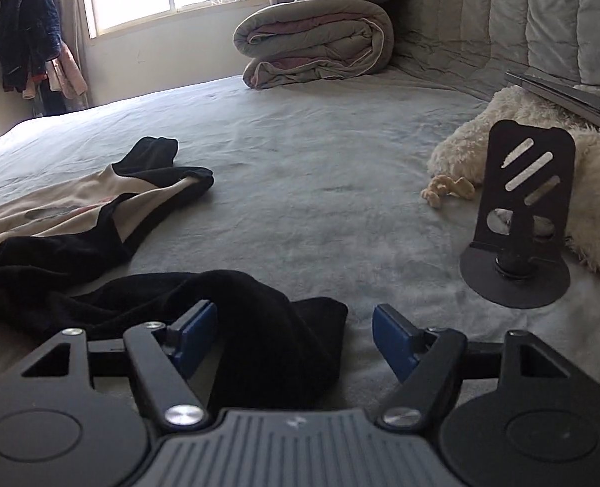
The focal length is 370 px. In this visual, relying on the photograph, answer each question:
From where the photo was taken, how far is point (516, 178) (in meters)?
0.195

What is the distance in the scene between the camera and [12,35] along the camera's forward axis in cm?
171.4

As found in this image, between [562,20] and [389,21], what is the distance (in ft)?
2.419

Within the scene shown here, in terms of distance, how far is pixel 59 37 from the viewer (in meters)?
1.946

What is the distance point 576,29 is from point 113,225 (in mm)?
643

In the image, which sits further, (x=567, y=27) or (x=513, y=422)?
(x=567, y=27)

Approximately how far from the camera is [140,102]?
1299 millimetres

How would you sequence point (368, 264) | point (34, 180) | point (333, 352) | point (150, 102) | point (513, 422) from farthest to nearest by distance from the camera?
point (150, 102) > point (34, 180) > point (368, 264) > point (333, 352) > point (513, 422)

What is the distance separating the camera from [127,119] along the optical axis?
39.11 inches

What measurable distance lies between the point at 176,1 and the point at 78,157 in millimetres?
2307

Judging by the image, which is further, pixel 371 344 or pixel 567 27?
pixel 567 27

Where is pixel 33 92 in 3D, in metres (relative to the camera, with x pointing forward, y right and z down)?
(2.077, -1.992, -1.089)

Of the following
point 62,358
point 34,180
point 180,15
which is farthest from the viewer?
point 180,15

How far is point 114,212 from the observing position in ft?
1.085

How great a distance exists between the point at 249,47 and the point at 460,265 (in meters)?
1.061

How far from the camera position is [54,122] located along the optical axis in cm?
133.2

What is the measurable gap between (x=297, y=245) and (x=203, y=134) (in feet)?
1.518

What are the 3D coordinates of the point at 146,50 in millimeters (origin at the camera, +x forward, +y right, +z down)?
(2327, -1145, -1422)

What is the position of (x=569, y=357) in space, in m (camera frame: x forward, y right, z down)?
(0.161, 0.151, 0.067)

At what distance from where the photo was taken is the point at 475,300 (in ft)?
0.709

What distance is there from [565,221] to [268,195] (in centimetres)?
28.9

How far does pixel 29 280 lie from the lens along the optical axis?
0.795 ft

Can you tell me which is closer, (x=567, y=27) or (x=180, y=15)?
(x=567, y=27)
